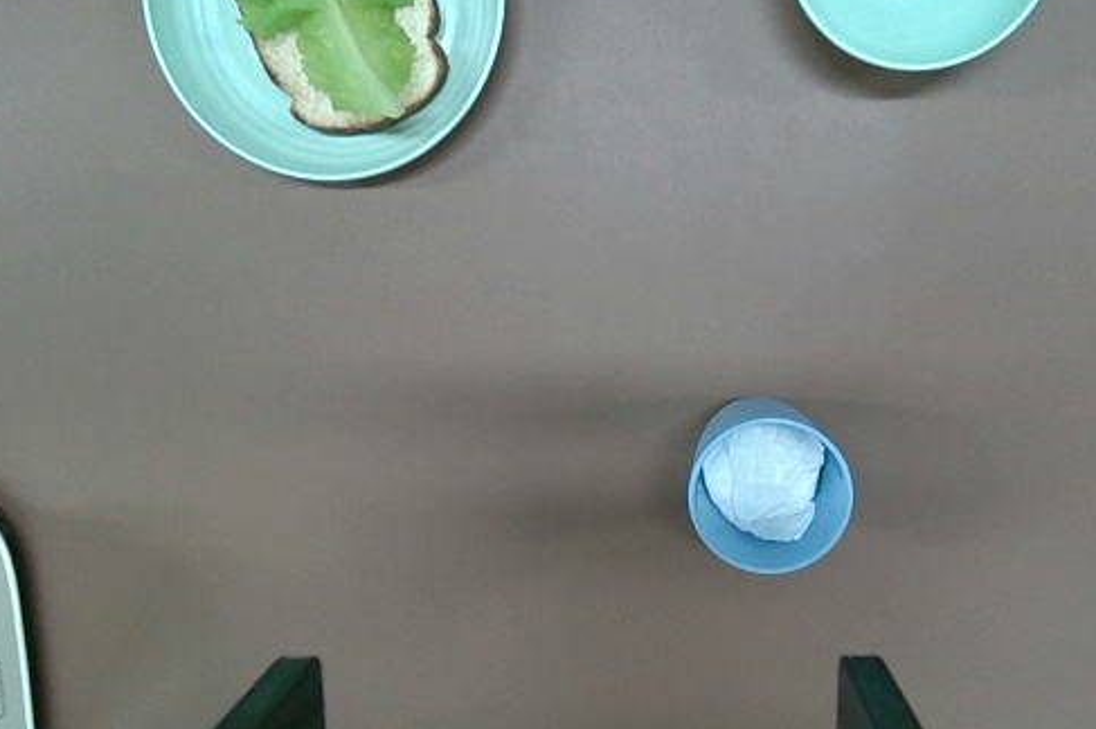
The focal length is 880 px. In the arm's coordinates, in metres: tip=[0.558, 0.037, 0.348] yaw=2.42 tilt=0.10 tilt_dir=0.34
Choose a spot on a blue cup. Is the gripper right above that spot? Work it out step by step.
Blue cup: pixel (746, 550)
Spot straight below the gripper: (652, 342)
Offset right in the image ≈ 0.050 m
Offset up in the image ≈ -0.099 m
Image right, in the arm's axes = (cos(yaw), sin(yaw)) = (cos(2.42), sin(2.42)) = (-0.751, 0.661)
Image up, in the arm's axes = (-sin(yaw), cos(yaw)) = (-0.661, -0.751)
Move = offset right × image right + offset up × image up = 0.050 × (-0.751, 0.661) + (-0.099) × (-0.661, -0.751) = (0.028, 0.107) m
New position = tip + move = (0.558, 0.037) + (0.028, 0.107) = (0.586, 0.144) m
Length of the move = √(0.028² + 0.107²) = 0.111 m
Lined up (within 0.02 m)? 0.111 ≥ 0.02, so no
